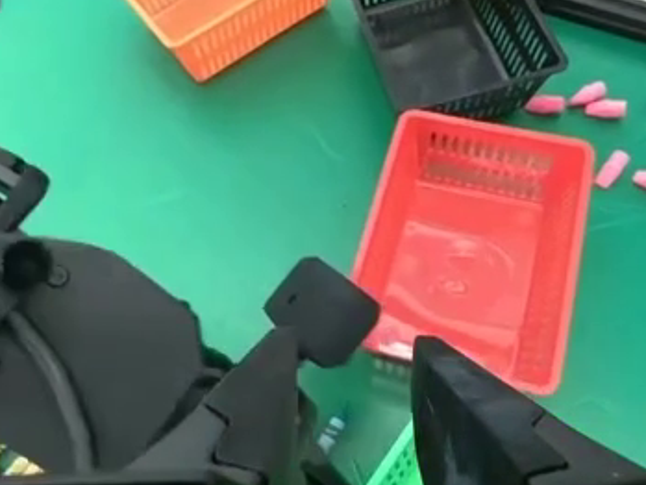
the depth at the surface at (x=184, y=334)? 18.7 cm
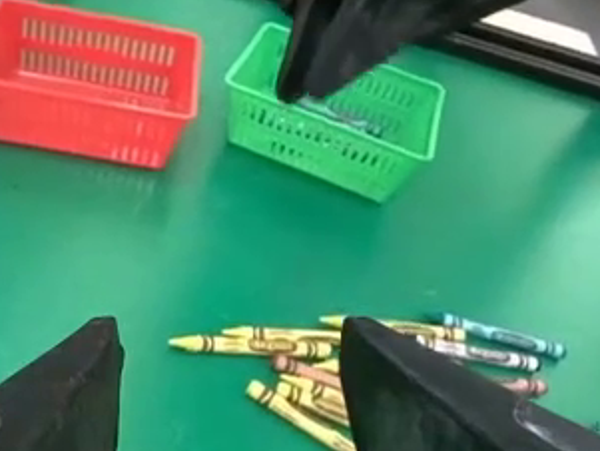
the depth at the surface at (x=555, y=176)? 60.6 cm
